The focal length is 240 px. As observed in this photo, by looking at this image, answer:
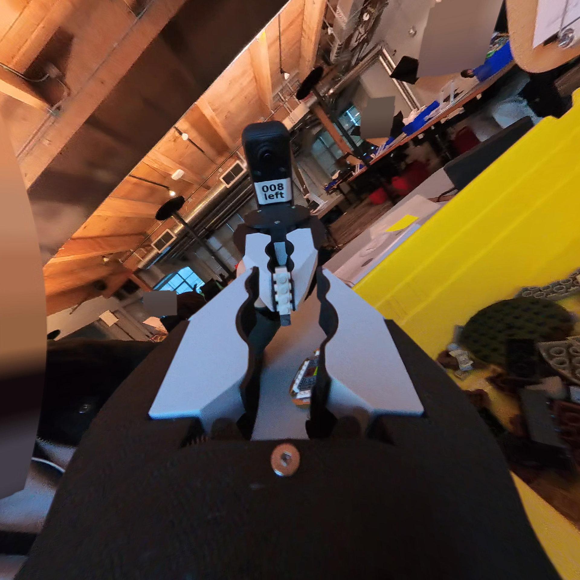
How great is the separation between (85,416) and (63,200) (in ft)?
11.365

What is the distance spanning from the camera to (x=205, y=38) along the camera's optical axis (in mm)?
2356

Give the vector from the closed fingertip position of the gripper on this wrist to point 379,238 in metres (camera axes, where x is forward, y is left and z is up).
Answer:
(0.452, -0.224, 0.114)

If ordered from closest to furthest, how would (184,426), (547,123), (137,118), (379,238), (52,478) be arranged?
(184,426), (547,123), (52,478), (379,238), (137,118)

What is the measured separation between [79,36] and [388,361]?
12.468 ft

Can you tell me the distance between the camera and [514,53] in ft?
0.852

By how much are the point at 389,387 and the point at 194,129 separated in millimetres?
6003

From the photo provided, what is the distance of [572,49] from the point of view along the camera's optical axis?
21.1 cm

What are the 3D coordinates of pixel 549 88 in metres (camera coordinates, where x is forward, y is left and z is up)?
(1.583, -1.687, 1.309)

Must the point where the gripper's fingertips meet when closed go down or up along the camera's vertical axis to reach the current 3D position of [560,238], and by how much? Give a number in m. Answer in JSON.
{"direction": "up", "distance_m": 0.032}

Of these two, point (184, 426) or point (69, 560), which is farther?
point (184, 426)

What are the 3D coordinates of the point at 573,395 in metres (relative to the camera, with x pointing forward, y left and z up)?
(0.126, -0.147, -0.055)

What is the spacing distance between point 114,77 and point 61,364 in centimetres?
328.6

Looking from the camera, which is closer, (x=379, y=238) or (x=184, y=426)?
(x=184, y=426)

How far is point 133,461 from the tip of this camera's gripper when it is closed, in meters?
0.117

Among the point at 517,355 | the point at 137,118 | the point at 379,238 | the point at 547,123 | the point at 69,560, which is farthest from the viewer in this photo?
the point at 137,118

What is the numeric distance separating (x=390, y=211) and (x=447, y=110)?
1.826 meters

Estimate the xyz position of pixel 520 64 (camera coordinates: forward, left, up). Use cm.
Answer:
(25.8, -24.4, 23.9)

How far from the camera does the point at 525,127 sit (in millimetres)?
375

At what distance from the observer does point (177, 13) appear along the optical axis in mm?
2271

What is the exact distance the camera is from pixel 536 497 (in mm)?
88

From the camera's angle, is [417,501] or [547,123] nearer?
[417,501]

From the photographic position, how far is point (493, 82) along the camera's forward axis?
1.493 meters

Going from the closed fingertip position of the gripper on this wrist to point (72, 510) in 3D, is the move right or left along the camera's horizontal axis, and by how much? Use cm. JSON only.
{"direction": "left", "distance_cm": 4.0}

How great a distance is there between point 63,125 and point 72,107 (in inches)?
7.94

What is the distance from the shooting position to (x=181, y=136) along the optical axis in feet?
15.484

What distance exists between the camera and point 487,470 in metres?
0.052
